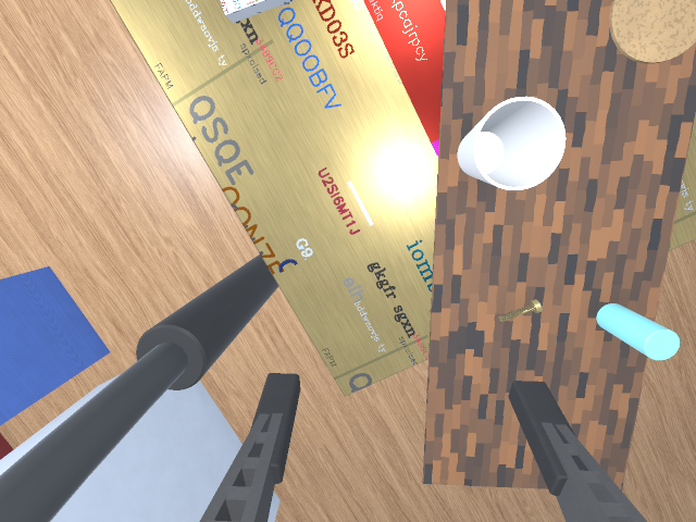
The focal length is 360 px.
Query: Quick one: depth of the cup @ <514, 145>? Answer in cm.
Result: 36.2
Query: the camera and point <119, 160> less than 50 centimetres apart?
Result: no
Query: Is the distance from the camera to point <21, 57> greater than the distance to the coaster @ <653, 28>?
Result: yes
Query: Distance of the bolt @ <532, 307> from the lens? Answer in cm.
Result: 41.5
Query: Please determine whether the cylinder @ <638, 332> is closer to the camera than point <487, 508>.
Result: yes
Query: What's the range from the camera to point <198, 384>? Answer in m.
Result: 1.456
